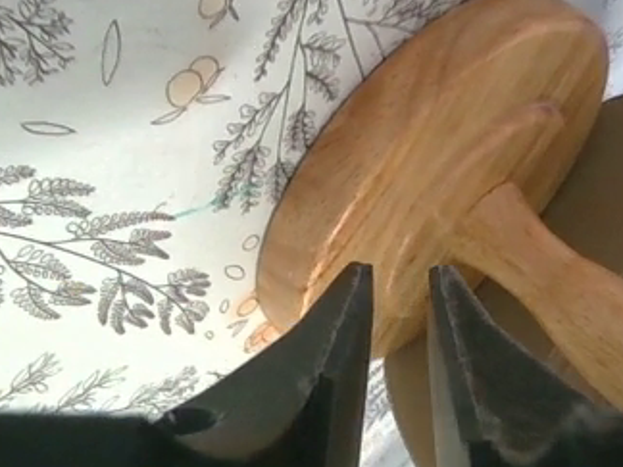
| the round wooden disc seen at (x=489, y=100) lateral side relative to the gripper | right |
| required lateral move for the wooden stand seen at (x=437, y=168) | right |
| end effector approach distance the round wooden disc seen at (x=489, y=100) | 7.8 cm |
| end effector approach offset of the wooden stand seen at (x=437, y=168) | 6.2 cm |
